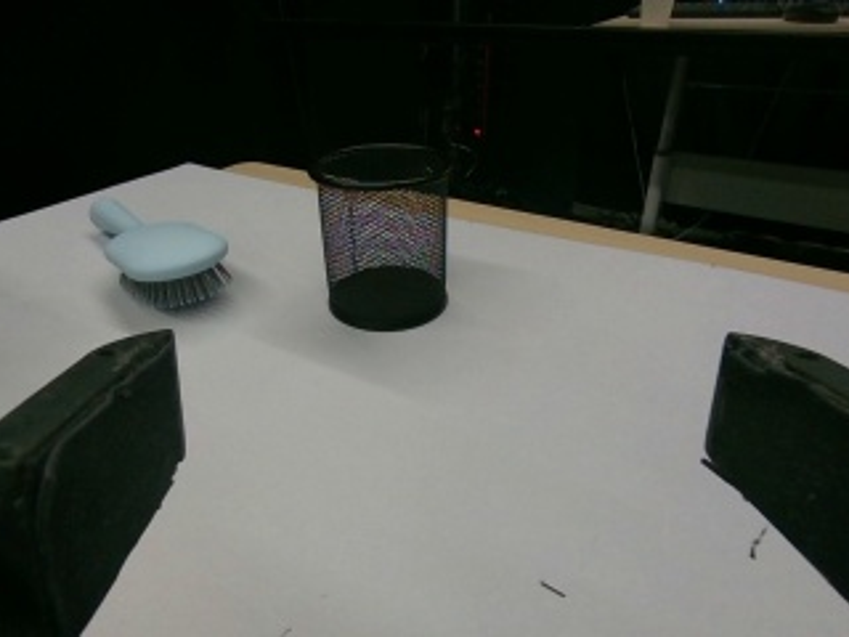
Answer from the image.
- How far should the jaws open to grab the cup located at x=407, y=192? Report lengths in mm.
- 76 mm.
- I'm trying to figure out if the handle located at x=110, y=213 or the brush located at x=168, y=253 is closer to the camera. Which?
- The brush.
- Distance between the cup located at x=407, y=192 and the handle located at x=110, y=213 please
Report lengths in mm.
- 313 mm.
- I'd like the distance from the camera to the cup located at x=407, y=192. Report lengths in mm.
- 327 mm.
